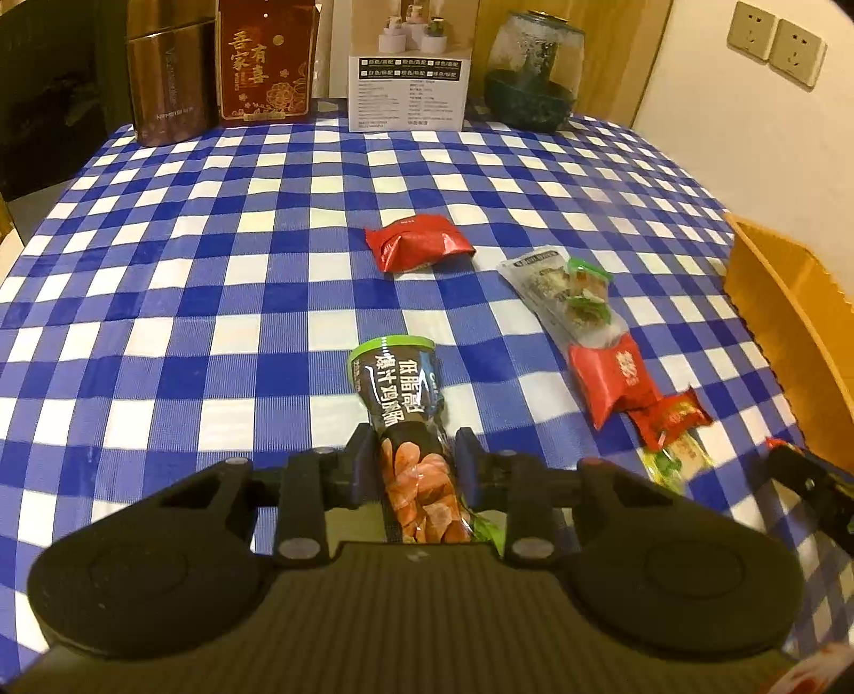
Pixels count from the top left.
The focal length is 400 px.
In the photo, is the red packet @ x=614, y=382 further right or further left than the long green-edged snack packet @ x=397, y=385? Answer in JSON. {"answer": "right"}
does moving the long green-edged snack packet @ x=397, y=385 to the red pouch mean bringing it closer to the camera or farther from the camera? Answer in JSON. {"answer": "farther"}
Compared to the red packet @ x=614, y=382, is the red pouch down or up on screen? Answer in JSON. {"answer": "up"}
